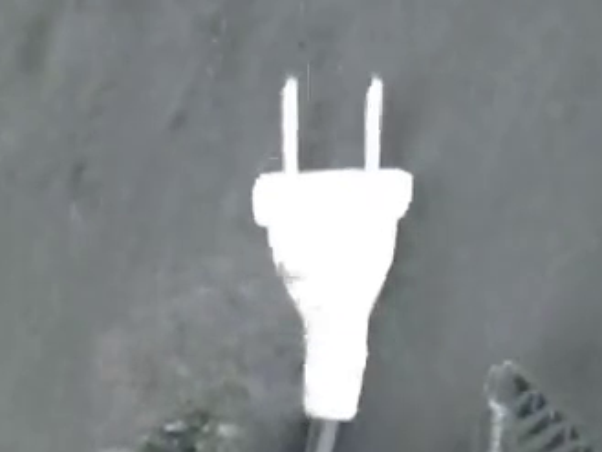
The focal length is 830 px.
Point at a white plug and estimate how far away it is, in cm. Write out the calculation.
Location: (330, 222)
Edge pixels: (261, 226), (392, 259)
Span in pixels = √((392 − 261)² + (259 − 226)²) = 135 px
Real span ≈ 2.3 cm
Depth = focal length × real span ÷ span in pixels = 830 × 2.3 ÷ 135 = 14.1 cm
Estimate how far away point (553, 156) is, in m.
0.145
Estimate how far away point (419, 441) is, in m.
0.148
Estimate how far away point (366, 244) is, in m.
0.132
